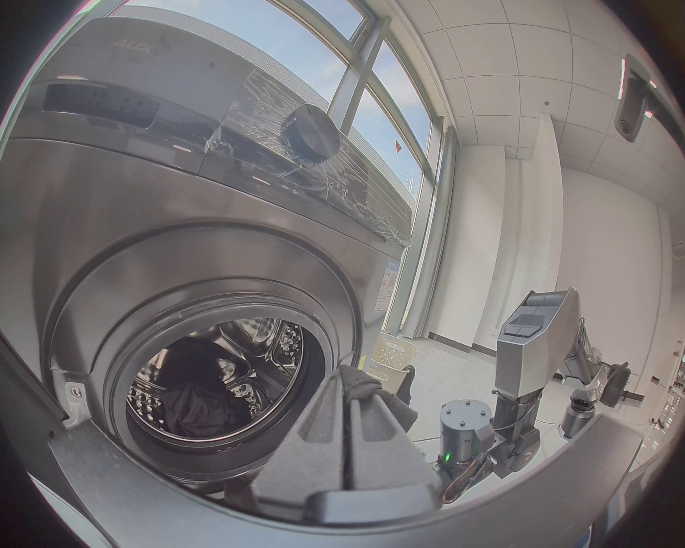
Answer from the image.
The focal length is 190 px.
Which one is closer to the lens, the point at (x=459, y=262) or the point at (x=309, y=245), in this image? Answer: The point at (x=309, y=245).
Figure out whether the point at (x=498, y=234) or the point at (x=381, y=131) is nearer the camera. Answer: The point at (x=381, y=131).
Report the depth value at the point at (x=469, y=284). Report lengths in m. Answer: About 1.90 metres.
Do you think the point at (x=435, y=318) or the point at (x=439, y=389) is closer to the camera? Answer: The point at (x=439, y=389).
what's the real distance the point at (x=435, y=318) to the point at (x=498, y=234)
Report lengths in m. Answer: About 1.27 metres.
